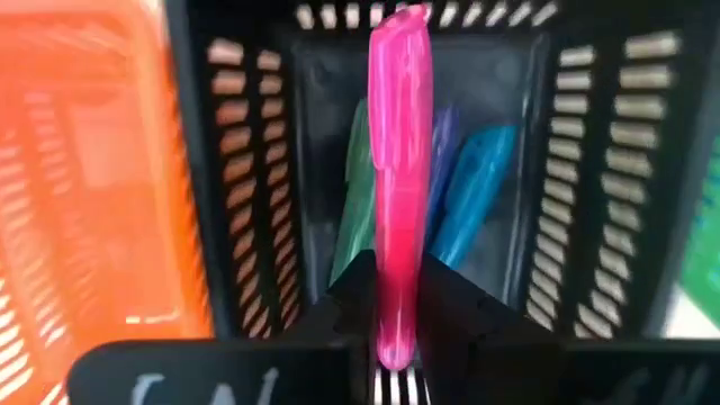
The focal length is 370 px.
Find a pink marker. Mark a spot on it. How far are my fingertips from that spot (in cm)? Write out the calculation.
Where the fingertips would meet: pixel (396, 269), depth ≈ 11.0 cm
Pink marker: pixel (401, 57), depth ≈ 7.0 cm
Forward = object depth - fingertip depth = 7.0 - 11.0 = -4.0 cm
Right of the fingertips ≈ -0.3 cm
Down from the fingertips ≈ -4.7 cm
Total distance = sqrt(forward^2 + right^2 + down^2) = sqrt((-4.0)^2 + (-0.3)^2 + (-4.7)^2) = 6.2 cm
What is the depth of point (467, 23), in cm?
10.8
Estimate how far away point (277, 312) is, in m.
0.122
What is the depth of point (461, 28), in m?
0.112
